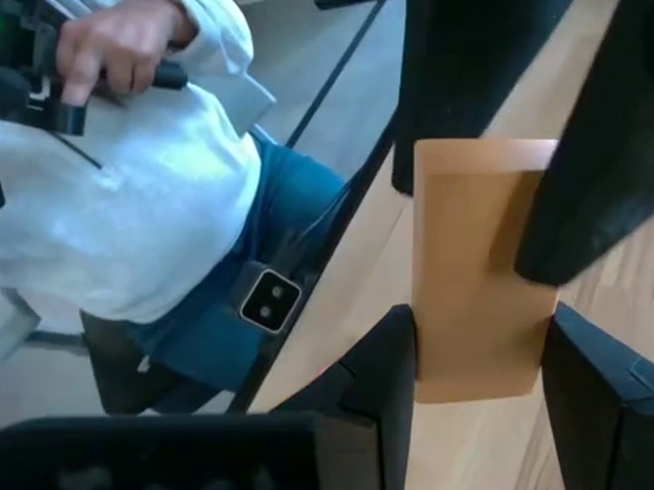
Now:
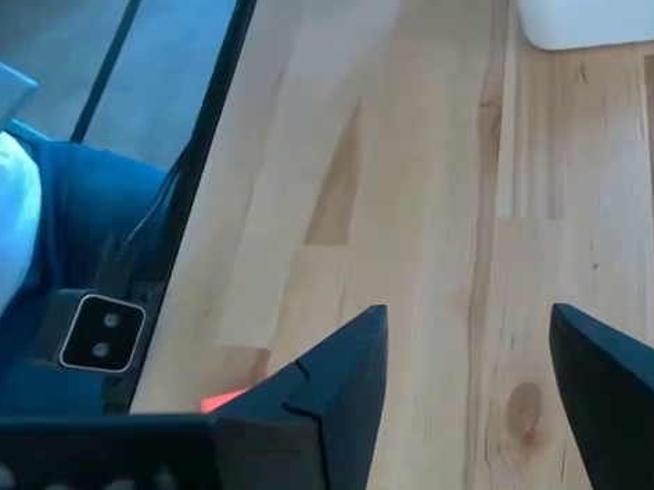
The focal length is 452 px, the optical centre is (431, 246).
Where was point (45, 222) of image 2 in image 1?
[255, 206]
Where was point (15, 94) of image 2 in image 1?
[261, 107]
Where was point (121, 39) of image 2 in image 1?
[342, 65]
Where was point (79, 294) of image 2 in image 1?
[262, 267]
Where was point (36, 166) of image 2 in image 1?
[260, 163]
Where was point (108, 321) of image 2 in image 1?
[275, 292]
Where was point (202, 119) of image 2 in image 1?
[377, 149]
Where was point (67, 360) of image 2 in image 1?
[244, 313]
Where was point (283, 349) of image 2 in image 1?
hidden
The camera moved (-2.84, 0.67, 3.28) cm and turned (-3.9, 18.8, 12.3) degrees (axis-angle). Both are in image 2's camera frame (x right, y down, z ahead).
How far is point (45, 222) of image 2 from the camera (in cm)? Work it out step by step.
Match in image 1: (255, 206)
Lens distortion: too large to triangulate
Estimated depth ≈ 67.7 cm
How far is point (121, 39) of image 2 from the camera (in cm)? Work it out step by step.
Match in image 1: (342, 65)
Lens distortion: small
With the camera's turn undone = (342, 65) rotated by (3.9, -18.8, -12.3) degrees = (116, 43)
Disparity in x = 116 - 121 = -5 px, too small to triangulate
Estimated depth ≈ 185.3 cm
